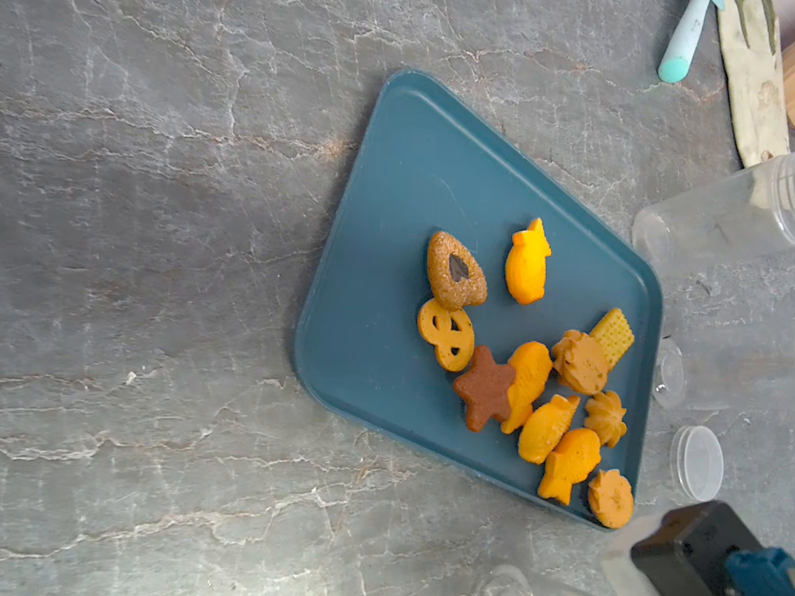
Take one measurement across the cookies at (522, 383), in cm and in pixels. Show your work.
Real size: about 6.3 cm
Opposite edges: (505, 433), (538, 342)
Size in pixels = sqrt((538 - 505)^2 + (433 - 342)^2) = 97 px
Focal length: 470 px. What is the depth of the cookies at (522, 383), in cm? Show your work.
Depth = focal length * real size / size in pixels = 470 * 6.3 / 97 = 30.5 cm
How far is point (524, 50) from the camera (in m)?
0.37
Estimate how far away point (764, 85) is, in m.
0.54
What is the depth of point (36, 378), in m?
0.21
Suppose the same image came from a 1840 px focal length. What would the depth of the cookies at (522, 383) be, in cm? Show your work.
Depth = focal length * real size / size in pixels = 1840 * 6.3 / 97 = 119.5 cm
